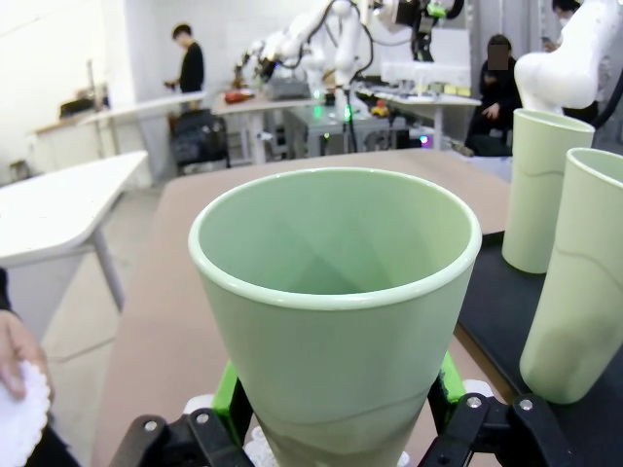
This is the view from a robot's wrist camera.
Q: What is the distance between the camera and the cup seen at (336, 283), in centimeters?
A: The cup seen at (336, 283) sits 13.3 cm from the camera.
Q: How much farther than the surface at (215, 252) is the surface at (172, 354) from the camera, in centimeters?
A: Measured from the camera, the surface at (172, 354) sits behind the surface at (215, 252) by 16.2 cm.
Q: Any idea how far the surface at (215, 252) is from the cup seen at (336, 283), in centimeters?
A: The surface at (215, 252) and the cup seen at (336, 283) are 5.1 cm apart.
Q: For this image, determine the depth of the surface at (71, 407). [centimeters]
A: The camera is separated from the surface at (71, 407) by 106.4 cm.
Q: Is the surface at (143, 209) located more distant from the camera compared to the surface at (429, 227)?
A: yes
Q: Give me the direct distance from the surface at (580, 27) to the surface at (71, 407). [centimeters]
A: Straight-line distance, the surface at (580, 27) to the surface at (71, 407): 194.2 cm.
